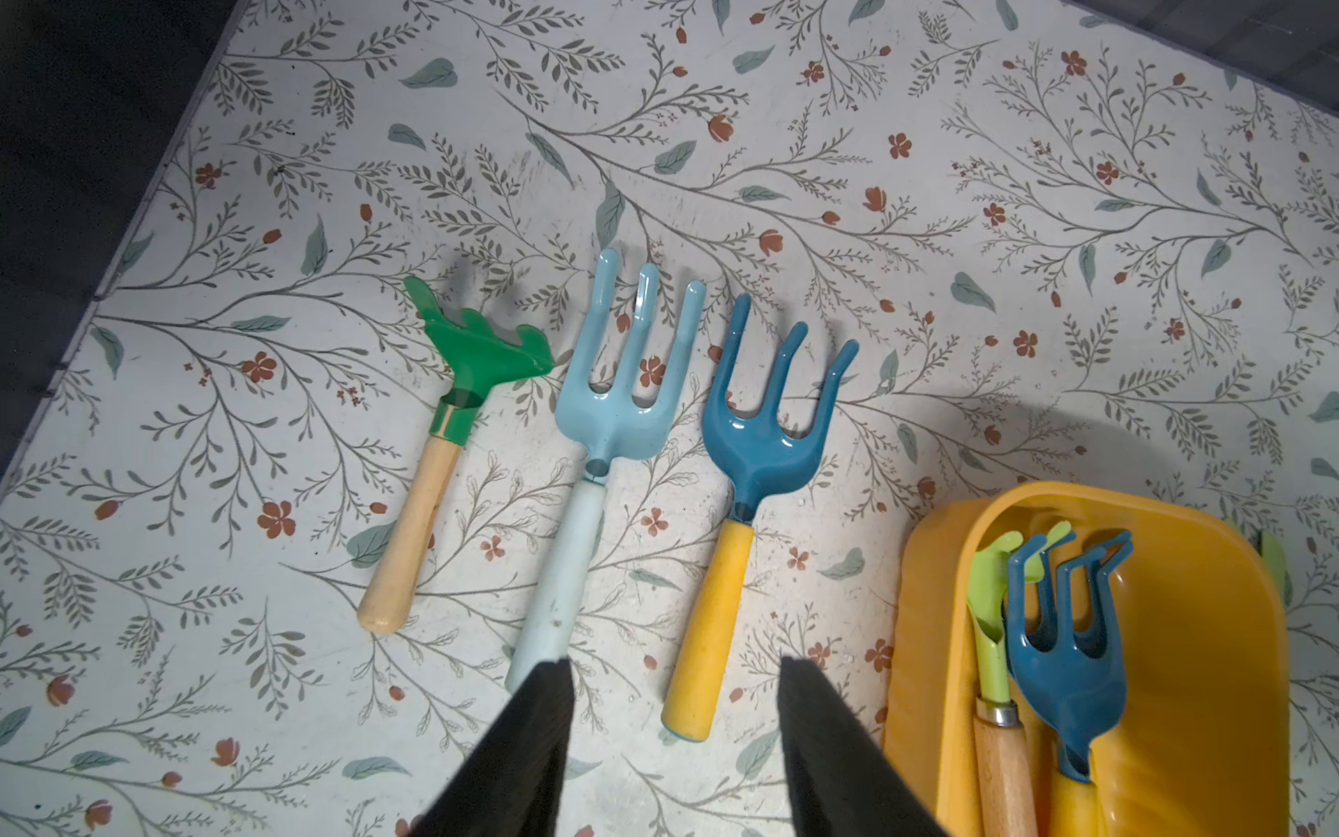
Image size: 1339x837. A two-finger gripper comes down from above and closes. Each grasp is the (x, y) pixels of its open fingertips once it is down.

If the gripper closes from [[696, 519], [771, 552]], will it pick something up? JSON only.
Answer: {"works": true}

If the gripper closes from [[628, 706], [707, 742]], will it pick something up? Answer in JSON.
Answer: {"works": false, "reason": "off_balance"}

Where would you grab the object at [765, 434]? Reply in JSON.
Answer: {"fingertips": [[697, 519], [769, 535]]}

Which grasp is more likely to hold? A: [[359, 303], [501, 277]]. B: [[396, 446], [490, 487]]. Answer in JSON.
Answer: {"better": "B", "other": "off_balance"}

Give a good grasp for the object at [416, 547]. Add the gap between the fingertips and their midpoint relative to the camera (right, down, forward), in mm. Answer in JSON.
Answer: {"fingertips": [[408, 453], [478, 479]], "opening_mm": 38, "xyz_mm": [-118, 23, 246]}

